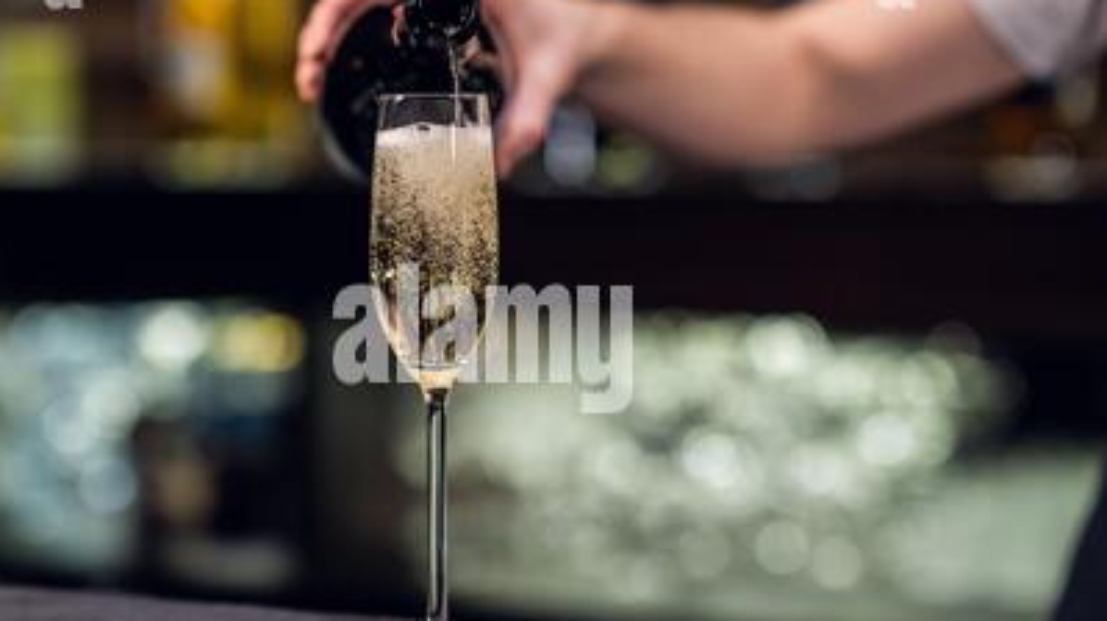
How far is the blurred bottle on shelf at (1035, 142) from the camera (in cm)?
283.2
